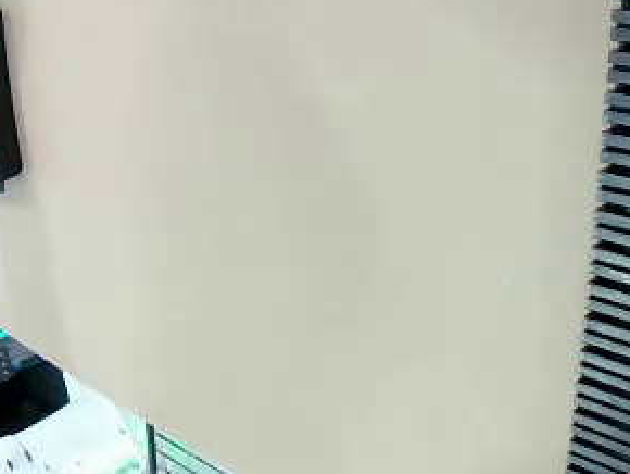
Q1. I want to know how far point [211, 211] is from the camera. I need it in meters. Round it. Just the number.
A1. 0.52

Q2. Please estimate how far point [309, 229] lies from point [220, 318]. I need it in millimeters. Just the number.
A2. 129

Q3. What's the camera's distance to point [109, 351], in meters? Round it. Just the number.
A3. 0.70

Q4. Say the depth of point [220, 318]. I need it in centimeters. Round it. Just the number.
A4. 55

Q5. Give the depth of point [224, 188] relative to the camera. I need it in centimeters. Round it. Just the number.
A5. 50

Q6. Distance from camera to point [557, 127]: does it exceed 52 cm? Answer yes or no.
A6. no

